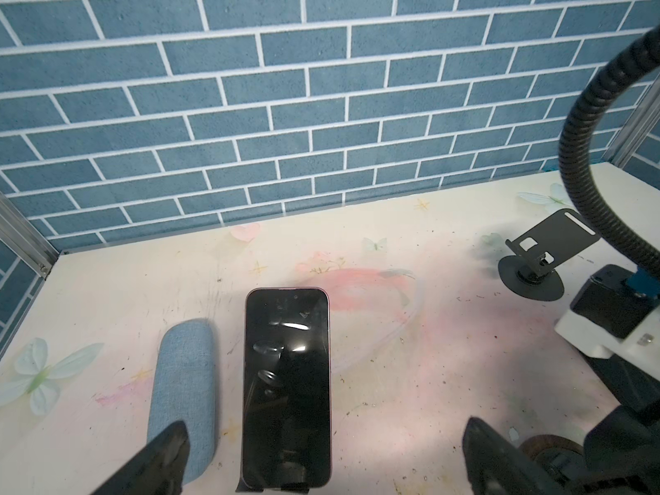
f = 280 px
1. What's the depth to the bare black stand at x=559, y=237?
approx. 0.361 m
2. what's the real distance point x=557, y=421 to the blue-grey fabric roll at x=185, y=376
approx. 0.391 m
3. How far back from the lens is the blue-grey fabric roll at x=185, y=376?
approx. 0.284 m
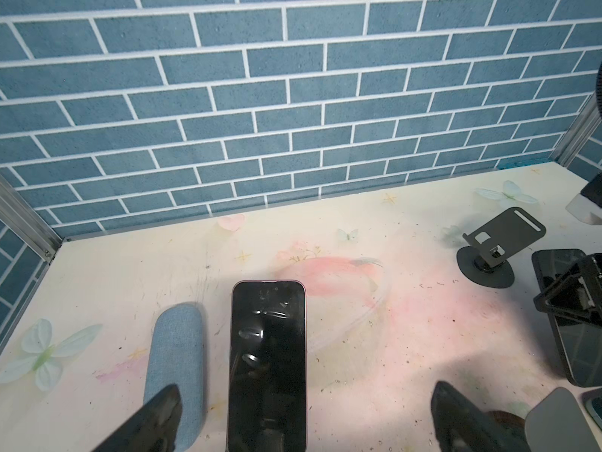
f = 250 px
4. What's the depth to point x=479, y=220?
approx. 0.491 m
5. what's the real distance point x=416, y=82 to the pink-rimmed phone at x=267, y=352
approx. 0.495 m
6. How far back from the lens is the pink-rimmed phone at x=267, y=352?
approx. 0.225 m
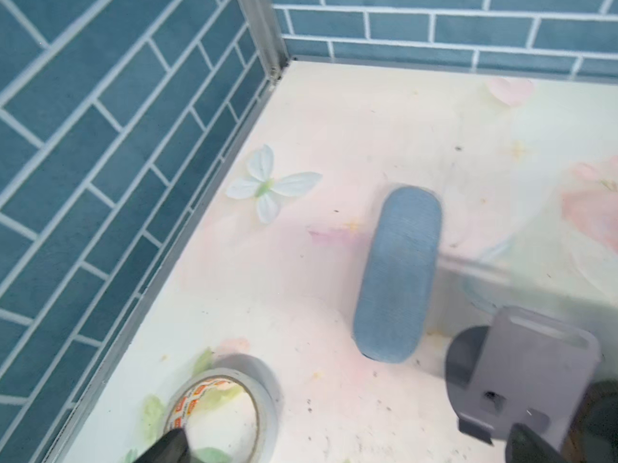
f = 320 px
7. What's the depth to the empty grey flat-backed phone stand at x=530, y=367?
approx. 0.172 m
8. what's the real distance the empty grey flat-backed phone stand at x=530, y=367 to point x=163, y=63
approx. 0.450 m
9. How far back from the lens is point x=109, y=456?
approx. 0.294 m
